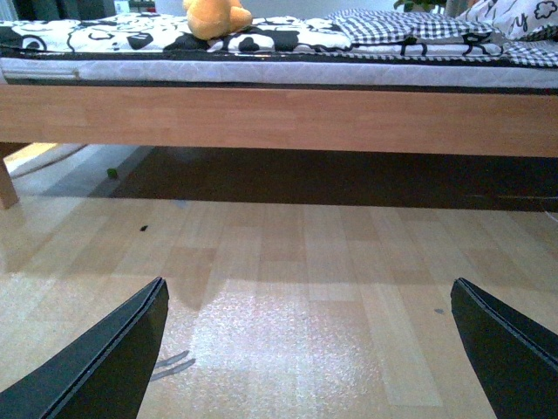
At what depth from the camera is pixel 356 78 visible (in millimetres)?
936

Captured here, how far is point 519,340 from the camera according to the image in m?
0.076

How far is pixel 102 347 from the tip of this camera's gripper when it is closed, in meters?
0.053

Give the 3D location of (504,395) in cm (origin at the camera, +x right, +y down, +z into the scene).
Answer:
(5.3, 4.3, 8.2)

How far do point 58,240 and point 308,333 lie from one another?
80.0 centimetres

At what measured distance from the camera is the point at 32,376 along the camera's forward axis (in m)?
0.066

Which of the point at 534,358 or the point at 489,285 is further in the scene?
the point at 489,285

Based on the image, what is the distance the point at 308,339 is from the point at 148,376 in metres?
0.710

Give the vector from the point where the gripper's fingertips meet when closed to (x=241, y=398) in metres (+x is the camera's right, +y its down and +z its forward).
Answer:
(-0.076, 0.317, 0.533)

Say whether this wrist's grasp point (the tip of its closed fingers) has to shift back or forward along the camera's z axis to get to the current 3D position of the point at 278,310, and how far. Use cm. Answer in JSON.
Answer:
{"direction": "forward", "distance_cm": 72.8}

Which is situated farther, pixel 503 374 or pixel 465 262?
pixel 465 262

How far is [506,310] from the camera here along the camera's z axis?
85 millimetres

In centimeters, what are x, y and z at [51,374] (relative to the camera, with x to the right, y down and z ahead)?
(-4.3, 3.1, 6.5)

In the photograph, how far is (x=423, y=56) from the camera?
0.948 meters

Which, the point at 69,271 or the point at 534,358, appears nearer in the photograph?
the point at 534,358

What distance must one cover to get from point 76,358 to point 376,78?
996 mm

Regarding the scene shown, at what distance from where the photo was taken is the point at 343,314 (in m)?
0.818

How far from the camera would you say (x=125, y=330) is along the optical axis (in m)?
0.078

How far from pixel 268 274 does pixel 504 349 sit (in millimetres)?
867

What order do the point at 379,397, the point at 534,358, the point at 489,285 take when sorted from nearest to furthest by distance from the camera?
the point at 534,358
the point at 379,397
the point at 489,285

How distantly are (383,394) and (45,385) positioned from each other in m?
0.689

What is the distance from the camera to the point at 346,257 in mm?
996

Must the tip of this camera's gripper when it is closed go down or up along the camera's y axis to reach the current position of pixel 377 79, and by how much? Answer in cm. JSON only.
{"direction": "up", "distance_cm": 38.3}

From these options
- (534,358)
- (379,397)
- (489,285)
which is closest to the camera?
(534,358)

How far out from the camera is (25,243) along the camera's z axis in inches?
40.53

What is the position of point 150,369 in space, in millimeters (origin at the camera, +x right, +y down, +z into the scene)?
(-34, 41, 91)

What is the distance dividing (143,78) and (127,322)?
102.0cm
